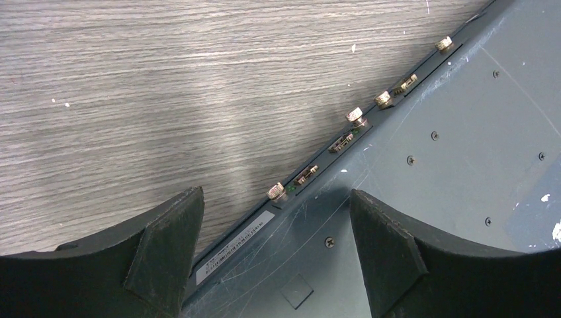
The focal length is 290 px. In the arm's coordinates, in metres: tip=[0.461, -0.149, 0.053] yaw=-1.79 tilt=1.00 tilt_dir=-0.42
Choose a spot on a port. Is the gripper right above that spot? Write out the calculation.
Port: at (339, 144)
Going straight down, the gripper lands at: (272, 195)
Offset right in the image ≈ 0.040 m
Offset up in the image ≈ 0.029 m
Image right, in the arm's axes = (cos(yaw), sin(yaw)) = (cos(-1.79), sin(-1.79)) = (-0.217, -0.976)
Image up, in the arm's axes = (-sin(yaw), cos(yaw)) = (0.976, -0.217)
Move = offset right · image right + offset up · image up = 0.040 · (-0.217, -0.976) + 0.029 · (0.976, -0.217) = (0.020, -0.045) m
Goal = tip + move = (0.461, -0.149) + (0.020, -0.045) = (0.481, -0.194) m
Length of the move = √(0.020² + (-0.045)²) = 0.049 m
Lined up (within 0.02 m)? 0.049 ≥ 0.02, so no
